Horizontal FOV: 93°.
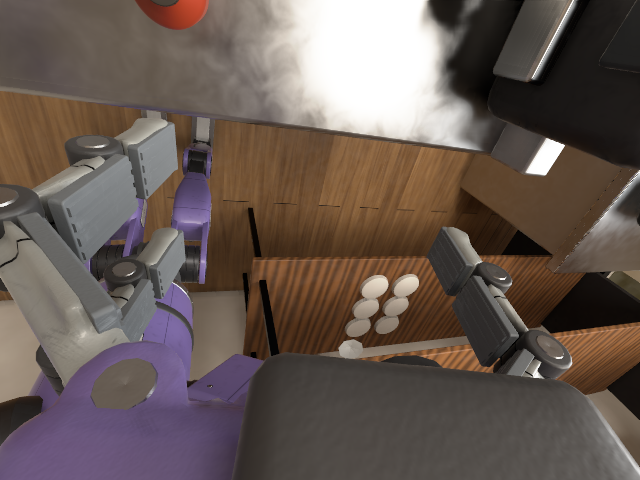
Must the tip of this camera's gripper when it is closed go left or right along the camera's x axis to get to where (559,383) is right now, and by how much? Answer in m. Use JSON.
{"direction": "right", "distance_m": 0.025}

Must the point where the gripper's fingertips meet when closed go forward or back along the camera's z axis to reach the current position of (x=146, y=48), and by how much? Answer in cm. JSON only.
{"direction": "forward", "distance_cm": 34.3}

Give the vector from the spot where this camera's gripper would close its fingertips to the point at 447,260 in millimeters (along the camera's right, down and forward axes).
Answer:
(64, 19, -9)

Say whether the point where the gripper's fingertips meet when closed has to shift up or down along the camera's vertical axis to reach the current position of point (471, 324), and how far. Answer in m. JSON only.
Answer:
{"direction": "down", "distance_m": 0.043}

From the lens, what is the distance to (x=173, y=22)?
1.183 ft

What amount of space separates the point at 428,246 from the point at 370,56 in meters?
1.96

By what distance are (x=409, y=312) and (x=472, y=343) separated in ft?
5.61

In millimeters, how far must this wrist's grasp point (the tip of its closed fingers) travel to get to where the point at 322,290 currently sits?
1297

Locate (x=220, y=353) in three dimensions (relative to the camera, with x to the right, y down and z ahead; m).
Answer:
(-0.555, 0.633, 1.701)

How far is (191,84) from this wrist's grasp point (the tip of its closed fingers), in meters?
0.52

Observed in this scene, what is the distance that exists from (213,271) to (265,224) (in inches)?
18.64

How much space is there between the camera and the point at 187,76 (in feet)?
1.75

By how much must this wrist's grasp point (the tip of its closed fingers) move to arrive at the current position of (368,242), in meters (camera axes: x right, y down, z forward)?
(0.348, 0.027, 2.017)

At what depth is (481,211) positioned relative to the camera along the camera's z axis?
228.9cm

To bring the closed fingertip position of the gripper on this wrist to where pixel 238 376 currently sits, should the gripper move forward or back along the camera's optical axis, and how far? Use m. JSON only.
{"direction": "forward", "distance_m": 0.284}

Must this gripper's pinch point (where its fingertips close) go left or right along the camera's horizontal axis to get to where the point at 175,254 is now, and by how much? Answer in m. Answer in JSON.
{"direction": "left", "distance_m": 0.068}

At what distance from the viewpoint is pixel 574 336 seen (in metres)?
1.25

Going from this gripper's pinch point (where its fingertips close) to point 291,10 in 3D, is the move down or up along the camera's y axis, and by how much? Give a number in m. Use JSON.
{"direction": "up", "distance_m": 0.381}

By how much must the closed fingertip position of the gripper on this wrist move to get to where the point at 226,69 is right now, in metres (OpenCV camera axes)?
(-0.163, -0.294, 0.389)

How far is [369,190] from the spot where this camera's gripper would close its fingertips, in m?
1.81
